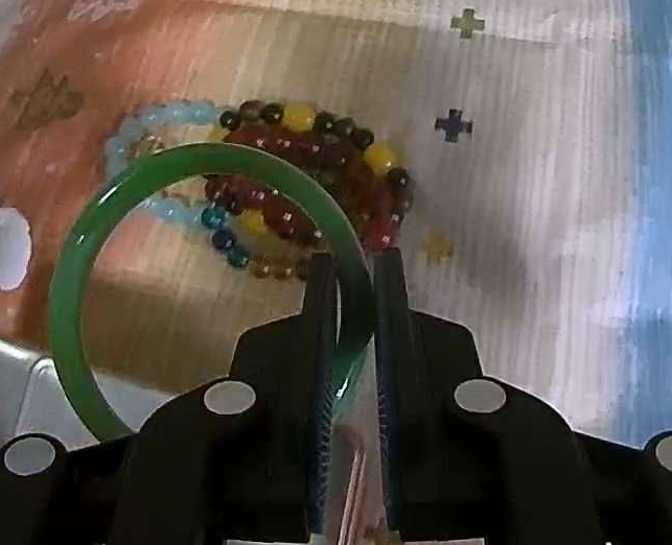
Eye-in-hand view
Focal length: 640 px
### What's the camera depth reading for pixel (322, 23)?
~28.8 cm.

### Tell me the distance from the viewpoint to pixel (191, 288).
~25.3 cm.

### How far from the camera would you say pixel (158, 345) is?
~24.7 cm.

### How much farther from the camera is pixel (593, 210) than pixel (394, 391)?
~16.5 cm.

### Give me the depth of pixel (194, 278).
~25.4 cm.

